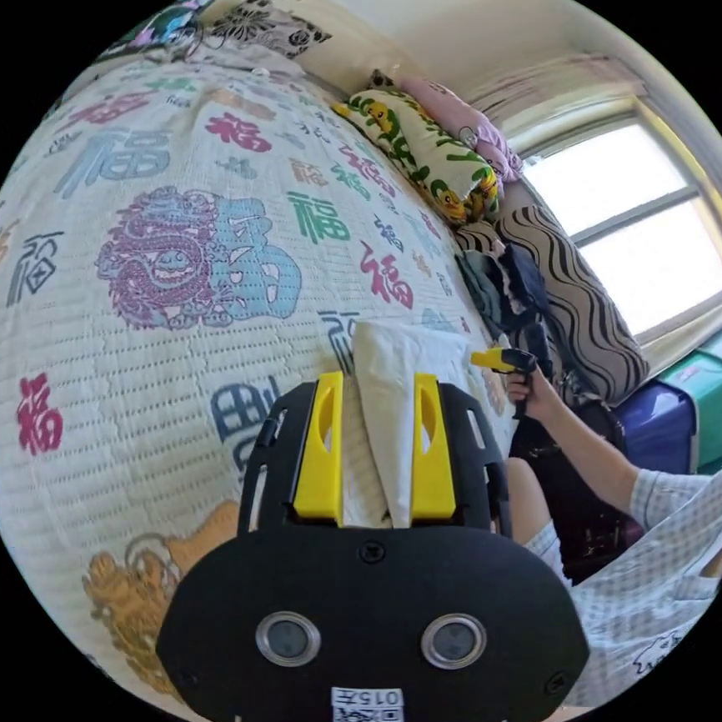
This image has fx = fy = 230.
Measured in 3D, the distance from the cream quilted bedspread @ 183,310 to the black-and-cream wavy-striped cushion @ 579,293 is 55 inches.
The surface at 338,256 appears at a camera distance of 13 inches.
Of the cream quilted bedspread @ 183,310 and the black-and-cream wavy-striped cushion @ 579,293, the camera is farther from the black-and-cream wavy-striped cushion.
A straight line from the surface at 582,313 to the surface at 408,293 would be 41 inches long.
The distance from the camera to the surface at 573,256 comes out to 32 inches.
The real-world distance between the surface at 338,256 and the surface at 573,256 is approximately 50 inches.
